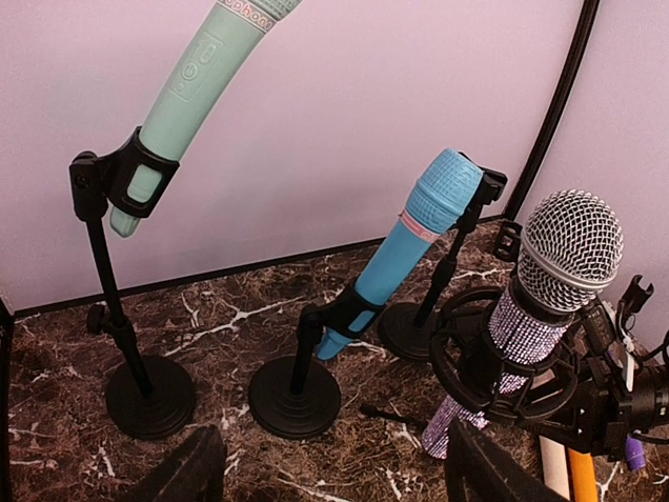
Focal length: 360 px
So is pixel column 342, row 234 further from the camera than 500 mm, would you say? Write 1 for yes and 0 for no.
1
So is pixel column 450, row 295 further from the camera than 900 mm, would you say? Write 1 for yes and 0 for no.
0
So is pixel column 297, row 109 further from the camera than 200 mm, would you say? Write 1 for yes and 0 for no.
1
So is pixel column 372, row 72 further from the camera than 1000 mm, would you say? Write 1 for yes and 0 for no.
0
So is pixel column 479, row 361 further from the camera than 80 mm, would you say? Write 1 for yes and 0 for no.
1
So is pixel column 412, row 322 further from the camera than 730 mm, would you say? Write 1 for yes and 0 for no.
0
